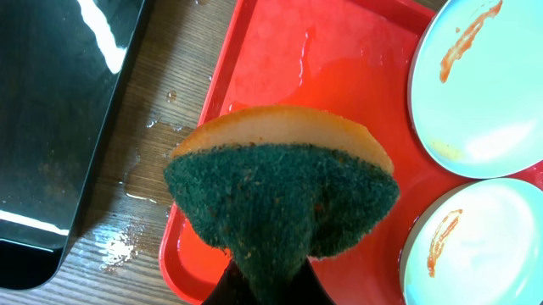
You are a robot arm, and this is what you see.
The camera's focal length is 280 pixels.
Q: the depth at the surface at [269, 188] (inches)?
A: 2.6 inches.
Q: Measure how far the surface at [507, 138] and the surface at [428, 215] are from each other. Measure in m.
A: Estimated: 0.103 meters.
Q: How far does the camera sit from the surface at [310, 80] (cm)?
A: Depth: 23.5 centimeters.
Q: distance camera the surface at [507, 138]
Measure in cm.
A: It's roughly 25.7 centimeters from the lens.
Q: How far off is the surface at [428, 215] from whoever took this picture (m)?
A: About 0.273 meters from the camera.
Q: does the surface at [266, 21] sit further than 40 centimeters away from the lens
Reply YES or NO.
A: NO
